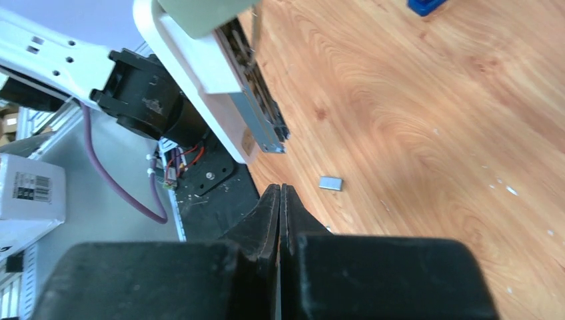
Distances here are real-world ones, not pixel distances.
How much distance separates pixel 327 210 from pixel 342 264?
0.28 metres

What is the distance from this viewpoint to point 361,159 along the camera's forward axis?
30.6cm

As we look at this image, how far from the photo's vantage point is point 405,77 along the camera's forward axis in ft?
1.02

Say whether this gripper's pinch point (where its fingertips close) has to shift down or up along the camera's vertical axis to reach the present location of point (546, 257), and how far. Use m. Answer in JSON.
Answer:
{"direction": "down", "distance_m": 0.057}

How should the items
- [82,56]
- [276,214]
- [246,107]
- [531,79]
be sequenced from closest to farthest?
[276,214] → [246,107] → [531,79] → [82,56]

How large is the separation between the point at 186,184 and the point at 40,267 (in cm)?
36.7

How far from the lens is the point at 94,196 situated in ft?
1.68

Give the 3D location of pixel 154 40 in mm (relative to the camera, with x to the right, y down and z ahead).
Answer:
(-45, -42, 101)

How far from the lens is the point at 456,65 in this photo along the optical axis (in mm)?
290

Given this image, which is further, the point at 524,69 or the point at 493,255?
the point at 524,69

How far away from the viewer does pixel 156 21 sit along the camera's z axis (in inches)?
3.81

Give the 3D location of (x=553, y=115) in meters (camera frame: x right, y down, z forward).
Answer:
(0.232, -0.036, 0.240)

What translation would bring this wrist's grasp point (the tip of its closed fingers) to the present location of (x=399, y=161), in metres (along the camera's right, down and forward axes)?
(0.126, -0.015, 0.138)

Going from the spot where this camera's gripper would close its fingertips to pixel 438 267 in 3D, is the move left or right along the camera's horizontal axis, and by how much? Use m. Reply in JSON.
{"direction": "right", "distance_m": 0.024}

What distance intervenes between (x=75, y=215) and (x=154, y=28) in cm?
55.8

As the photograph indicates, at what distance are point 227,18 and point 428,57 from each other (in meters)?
0.29

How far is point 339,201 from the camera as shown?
303mm

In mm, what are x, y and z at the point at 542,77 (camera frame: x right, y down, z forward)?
(234, -72, 252)

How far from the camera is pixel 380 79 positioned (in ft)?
1.07

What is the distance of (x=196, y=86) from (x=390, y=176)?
0.23 metres

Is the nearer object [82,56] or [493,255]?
[493,255]

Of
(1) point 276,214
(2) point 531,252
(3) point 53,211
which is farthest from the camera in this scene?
(3) point 53,211

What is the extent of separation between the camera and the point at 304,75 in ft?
1.25

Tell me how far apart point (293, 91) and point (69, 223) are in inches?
18.76

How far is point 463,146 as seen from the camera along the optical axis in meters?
0.26

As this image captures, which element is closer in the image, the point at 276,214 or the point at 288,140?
the point at 276,214

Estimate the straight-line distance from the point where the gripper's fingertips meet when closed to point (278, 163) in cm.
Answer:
20.4
